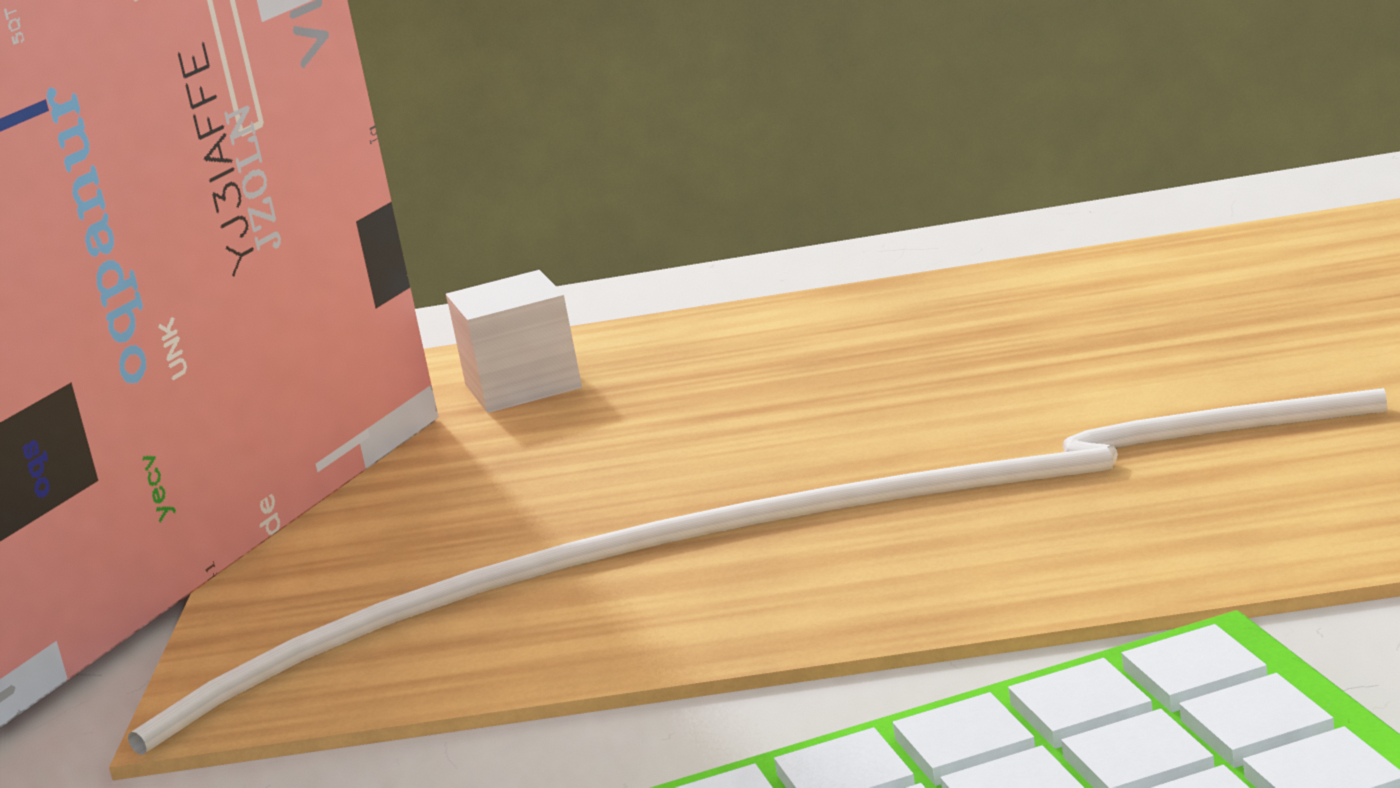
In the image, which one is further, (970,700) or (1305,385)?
(1305,385)

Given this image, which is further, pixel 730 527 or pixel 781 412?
pixel 781 412

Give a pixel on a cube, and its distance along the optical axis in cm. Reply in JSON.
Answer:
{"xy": [514, 340], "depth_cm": 56.2}

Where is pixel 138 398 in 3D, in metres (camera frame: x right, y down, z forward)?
(-0.109, 0.001, 0.480)

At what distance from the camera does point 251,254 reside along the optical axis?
0.507 m

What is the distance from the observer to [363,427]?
1.777ft

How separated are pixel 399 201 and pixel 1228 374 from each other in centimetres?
54.9

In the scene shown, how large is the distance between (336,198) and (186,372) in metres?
0.060

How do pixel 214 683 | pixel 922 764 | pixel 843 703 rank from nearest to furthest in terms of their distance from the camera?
pixel 922 764 < pixel 843 703 < pixel 214 683

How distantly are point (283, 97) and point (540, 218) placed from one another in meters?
0.494

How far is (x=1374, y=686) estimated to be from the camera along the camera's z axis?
0.390 meters

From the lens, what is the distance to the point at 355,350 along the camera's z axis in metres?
0.538

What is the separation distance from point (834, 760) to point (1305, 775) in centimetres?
6.8

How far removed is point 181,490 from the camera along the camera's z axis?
1.613 ft

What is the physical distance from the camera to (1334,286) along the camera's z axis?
21.67 inches

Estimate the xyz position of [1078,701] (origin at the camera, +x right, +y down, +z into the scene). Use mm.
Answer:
(56, 46, 366)

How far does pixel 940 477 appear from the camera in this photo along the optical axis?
18.83 inches

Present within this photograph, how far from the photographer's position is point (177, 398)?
490 mm
